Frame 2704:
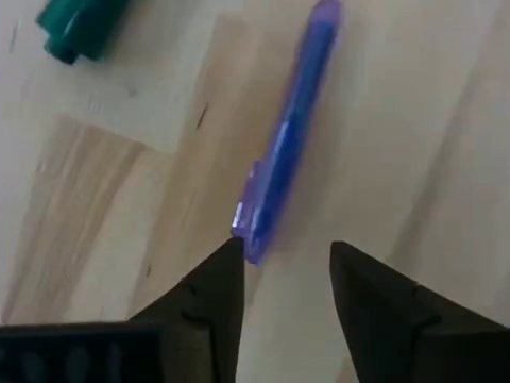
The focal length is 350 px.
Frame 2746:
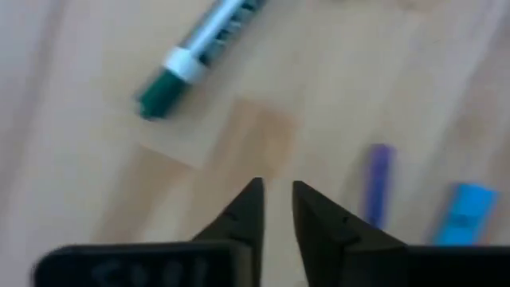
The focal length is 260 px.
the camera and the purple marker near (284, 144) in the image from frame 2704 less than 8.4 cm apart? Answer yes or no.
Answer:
No
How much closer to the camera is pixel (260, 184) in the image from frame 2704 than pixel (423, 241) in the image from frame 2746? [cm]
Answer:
6 cm
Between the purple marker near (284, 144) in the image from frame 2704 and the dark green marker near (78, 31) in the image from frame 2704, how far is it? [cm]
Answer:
7 cm
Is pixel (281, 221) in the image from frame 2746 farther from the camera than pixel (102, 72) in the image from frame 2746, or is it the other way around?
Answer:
Pixel (281, 221) in the image from frame 2746
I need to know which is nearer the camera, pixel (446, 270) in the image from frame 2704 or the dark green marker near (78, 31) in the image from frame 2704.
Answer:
The dark green marker near (78, 31) in the image from frame 2704
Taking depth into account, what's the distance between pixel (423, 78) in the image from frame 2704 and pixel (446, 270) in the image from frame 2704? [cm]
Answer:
7 cm
